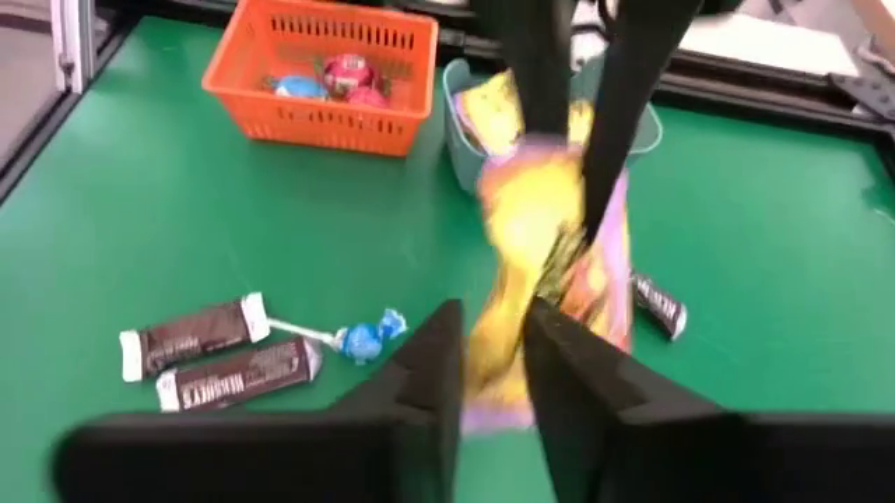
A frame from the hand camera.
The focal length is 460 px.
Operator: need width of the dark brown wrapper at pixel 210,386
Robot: 2.6 cm
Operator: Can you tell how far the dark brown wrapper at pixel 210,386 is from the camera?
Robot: 24.8 cm
